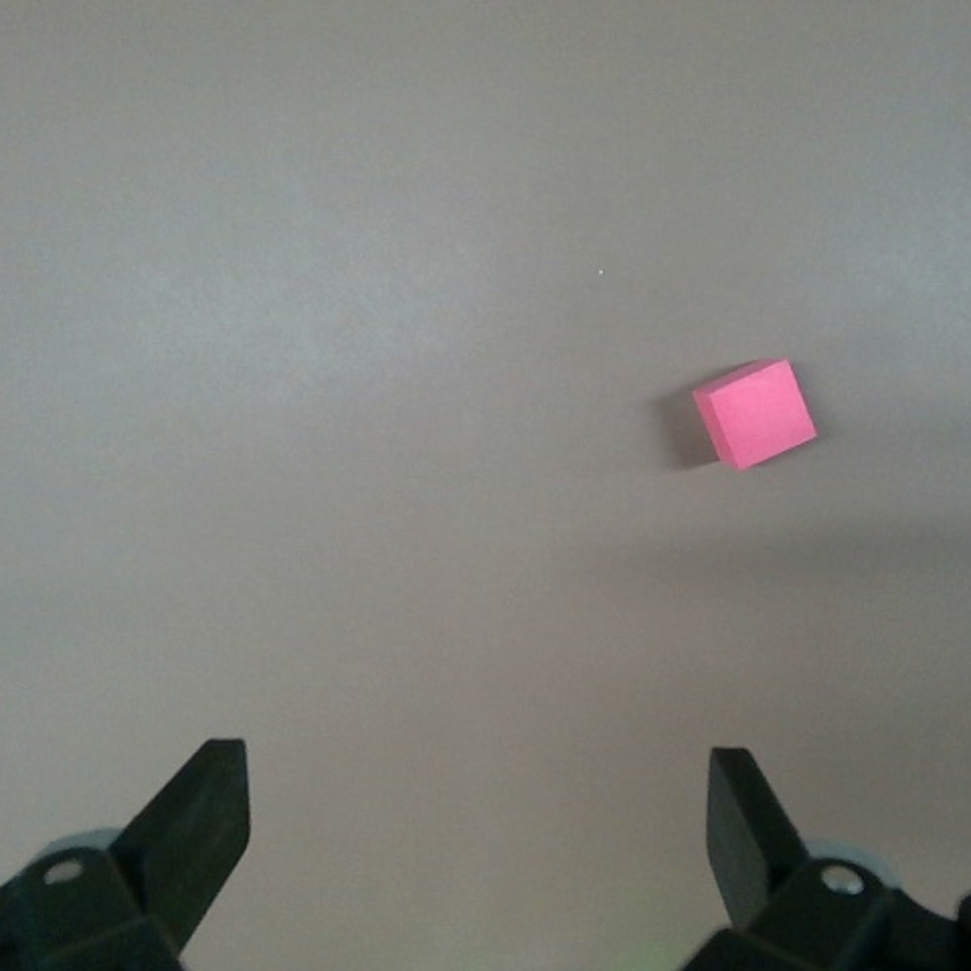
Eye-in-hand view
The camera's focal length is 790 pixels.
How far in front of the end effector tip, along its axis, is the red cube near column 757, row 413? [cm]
38.7

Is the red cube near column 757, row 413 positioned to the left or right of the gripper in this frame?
right

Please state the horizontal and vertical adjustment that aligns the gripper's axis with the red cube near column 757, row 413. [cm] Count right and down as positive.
[16.8, -8.4]

